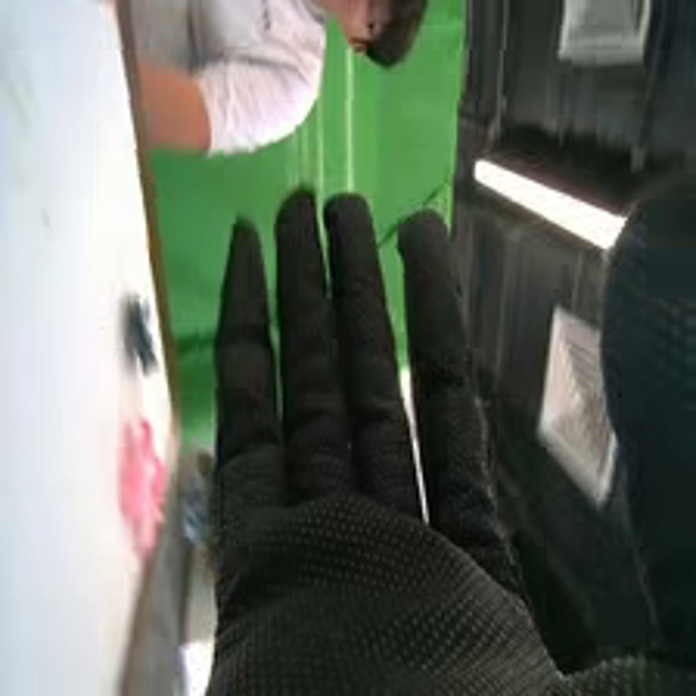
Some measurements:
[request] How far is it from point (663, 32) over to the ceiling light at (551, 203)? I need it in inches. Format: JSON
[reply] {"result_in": 26}
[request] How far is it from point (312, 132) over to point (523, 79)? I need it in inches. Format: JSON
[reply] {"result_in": 69}
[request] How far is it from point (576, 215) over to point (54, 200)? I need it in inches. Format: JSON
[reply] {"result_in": 92}
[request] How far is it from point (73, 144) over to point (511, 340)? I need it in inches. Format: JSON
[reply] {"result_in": 109}
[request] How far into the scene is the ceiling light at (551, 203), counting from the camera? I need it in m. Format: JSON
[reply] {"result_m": 2.14}
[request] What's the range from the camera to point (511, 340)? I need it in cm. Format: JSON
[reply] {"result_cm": 265}
